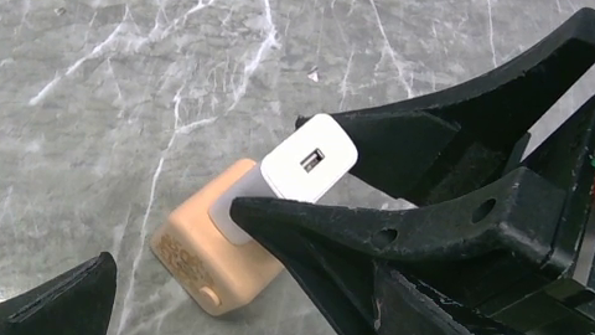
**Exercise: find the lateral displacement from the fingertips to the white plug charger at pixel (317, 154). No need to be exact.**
right by 0.03 meters

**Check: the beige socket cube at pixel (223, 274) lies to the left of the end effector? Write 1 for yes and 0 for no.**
1

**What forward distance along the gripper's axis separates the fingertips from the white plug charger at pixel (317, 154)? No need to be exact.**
0.06 meters

